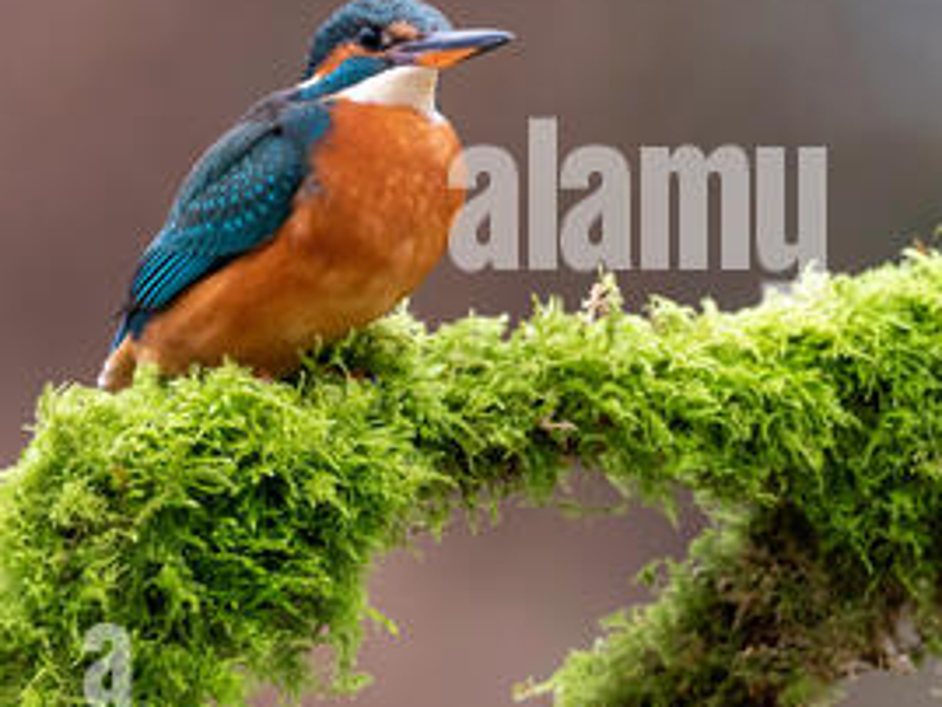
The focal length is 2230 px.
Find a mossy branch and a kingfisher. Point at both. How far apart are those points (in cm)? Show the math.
Mossy branch: pixel (733, 411), depth ≈ 57.0 cm
Kingfisher: pixel (309, 201), depth ≈ 56.9 cm
Difference in the image plane ≈ 12.1 cm
Depth difference = 57.0 - 56.9 = 0.1 cm
Straight-line distance = √(difference in the image plane² + depth difference²) = √(12.1² + 0.1²) = 12.1 cm
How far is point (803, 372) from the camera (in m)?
0.58
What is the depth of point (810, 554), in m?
0.61
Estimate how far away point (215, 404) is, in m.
0.53
